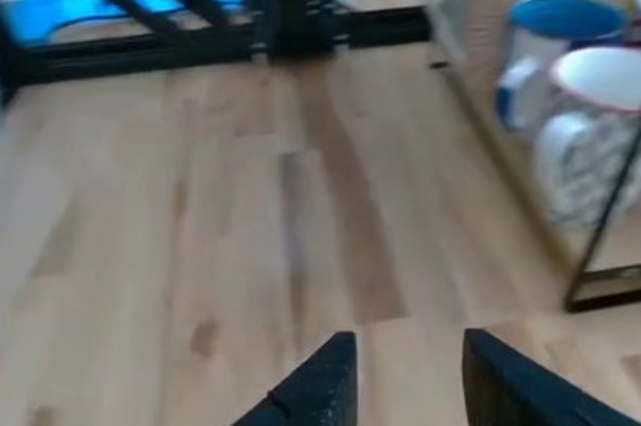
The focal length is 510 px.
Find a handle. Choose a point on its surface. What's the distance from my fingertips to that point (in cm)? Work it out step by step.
Where the fingertips would meet: at (412, 351), depth ≈ 10.9 cm
Handle: at (520, 74), depth ≈ 37.9 cm
Forward = object depth - fingertip depth = 37.9 - 10.9 = 27.0 cm
Right of the fingertips ≈ 10.6 cm
Down from the fingertips ≈ -15.9 cm
Total distance = √(forward² + right² + down²) = √(27.0² + 10.6² + (-15.9)²) = 33.1 cm
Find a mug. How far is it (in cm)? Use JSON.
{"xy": [608, 79], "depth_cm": 31.8}
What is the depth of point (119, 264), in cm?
43.2
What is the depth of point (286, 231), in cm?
45.5
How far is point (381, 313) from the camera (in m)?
0.390
